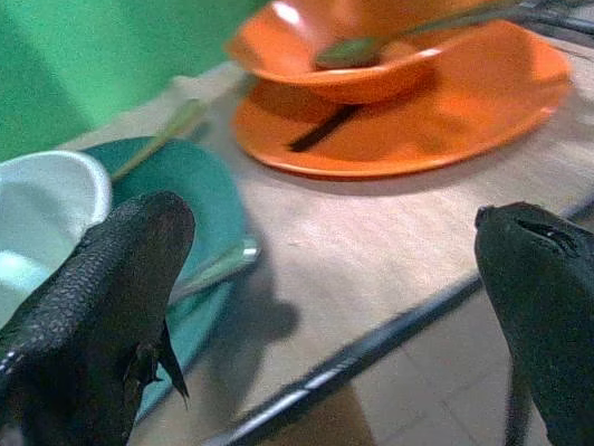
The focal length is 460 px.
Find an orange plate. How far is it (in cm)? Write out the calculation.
Pixel: (499, 83)
Endpoints: (246, 150), (568, 68)
Size in pixels = √((568 − 246)² + (150 − 68)²) = 332 px
Actual size ≈ 20.4 cm
Distance = focal length × actual size ÷ size in pixels = 460 × 20.4 ÷ 332 = 28.3 cm
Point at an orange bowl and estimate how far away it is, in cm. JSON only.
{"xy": [286, 35], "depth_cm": 35.2}
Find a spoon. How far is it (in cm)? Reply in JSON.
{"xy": [353, 51], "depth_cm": 34.6}
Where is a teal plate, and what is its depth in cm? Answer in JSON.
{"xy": [182, 169], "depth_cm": 28.6}
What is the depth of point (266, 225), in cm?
26.4
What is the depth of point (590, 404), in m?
0.07
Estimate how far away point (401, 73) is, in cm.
26.3
